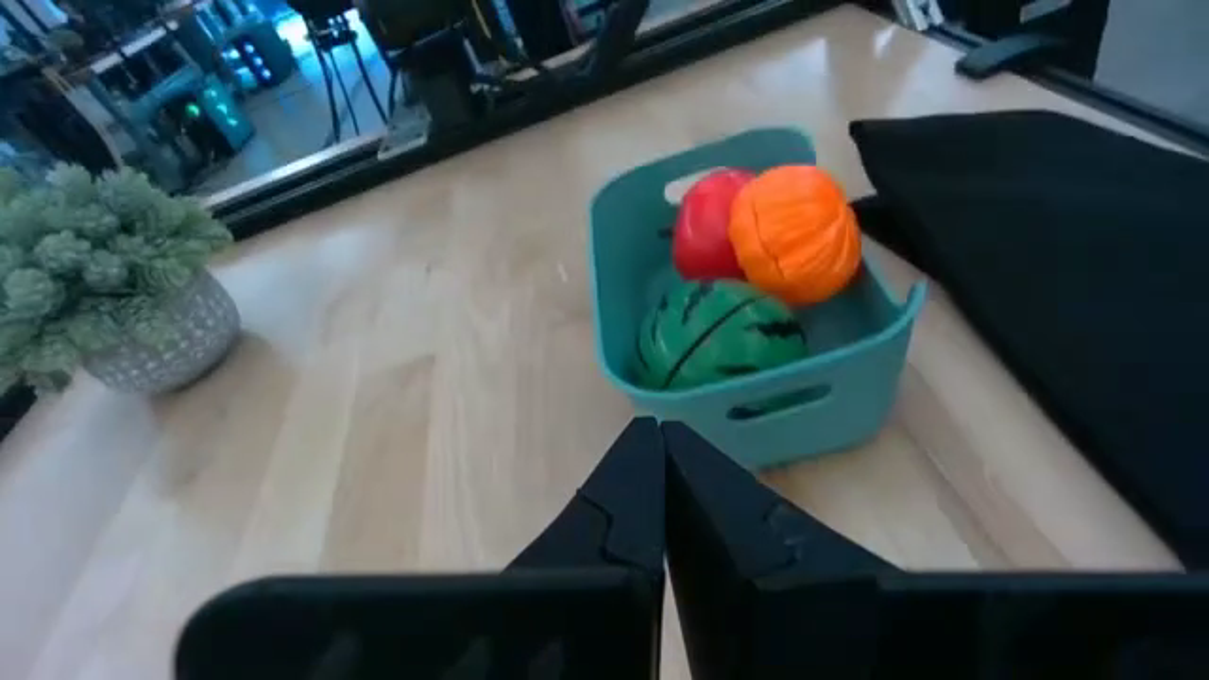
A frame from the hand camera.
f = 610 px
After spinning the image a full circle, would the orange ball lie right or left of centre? Right.
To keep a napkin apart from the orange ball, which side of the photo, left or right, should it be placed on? Left.
